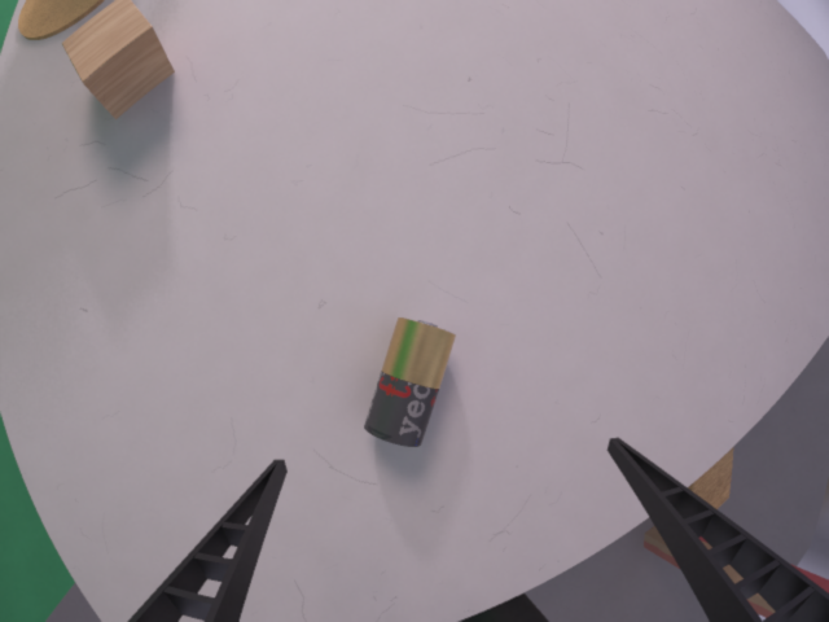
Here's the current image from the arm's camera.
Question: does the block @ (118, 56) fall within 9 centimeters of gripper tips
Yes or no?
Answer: No.

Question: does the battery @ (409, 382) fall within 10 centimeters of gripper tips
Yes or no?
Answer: Yes.

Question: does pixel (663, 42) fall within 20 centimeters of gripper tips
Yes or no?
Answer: No.

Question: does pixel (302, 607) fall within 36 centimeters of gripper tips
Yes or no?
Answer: Yes.

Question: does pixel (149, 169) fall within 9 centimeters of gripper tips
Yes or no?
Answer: No.

